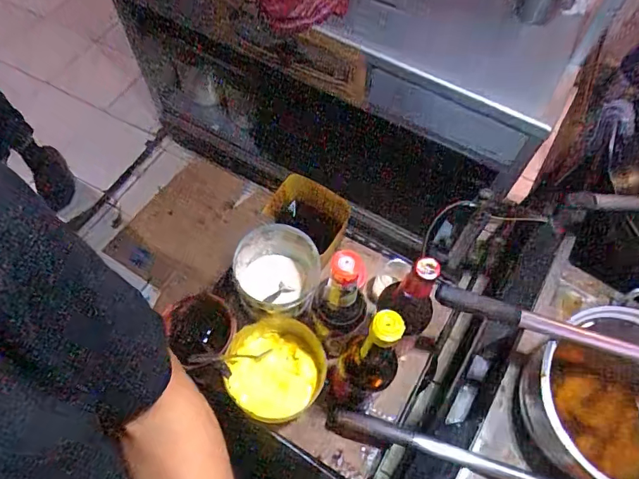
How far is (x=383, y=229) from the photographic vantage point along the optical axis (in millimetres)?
1445

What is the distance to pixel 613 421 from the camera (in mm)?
633

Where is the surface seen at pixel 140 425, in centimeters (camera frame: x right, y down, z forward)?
(-15.7, 16.3, 39.5)

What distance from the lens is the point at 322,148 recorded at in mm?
1293

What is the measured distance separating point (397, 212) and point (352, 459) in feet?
2.78

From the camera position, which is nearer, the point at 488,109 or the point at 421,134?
the point at 488,109

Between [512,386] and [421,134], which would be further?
[421,134]

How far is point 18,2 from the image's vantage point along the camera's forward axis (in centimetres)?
60.7

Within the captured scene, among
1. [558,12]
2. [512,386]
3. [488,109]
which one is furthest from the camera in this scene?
[558,12]

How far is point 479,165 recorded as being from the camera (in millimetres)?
1047

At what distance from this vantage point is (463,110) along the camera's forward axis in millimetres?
958

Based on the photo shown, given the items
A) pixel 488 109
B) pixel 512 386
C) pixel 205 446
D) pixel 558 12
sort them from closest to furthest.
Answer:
pixel 205 446, pixel 512 386, pixel 488 109, pixel 558 12

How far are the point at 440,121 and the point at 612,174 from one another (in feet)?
1.16

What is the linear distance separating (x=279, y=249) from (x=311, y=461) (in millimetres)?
313

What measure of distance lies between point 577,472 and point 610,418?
0.12m

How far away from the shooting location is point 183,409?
0.40m

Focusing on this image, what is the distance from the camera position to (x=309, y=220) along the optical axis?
847 mm

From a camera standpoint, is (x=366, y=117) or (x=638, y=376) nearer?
(x=638, y=376)

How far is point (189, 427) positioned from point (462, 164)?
2.899 feet

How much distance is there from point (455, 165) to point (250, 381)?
0.72 metres

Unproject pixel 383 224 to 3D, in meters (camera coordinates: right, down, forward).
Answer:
(0.204, -0.049, 1.433)

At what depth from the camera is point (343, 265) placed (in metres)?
0.46

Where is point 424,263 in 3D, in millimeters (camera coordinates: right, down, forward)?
(109, 25, 471)
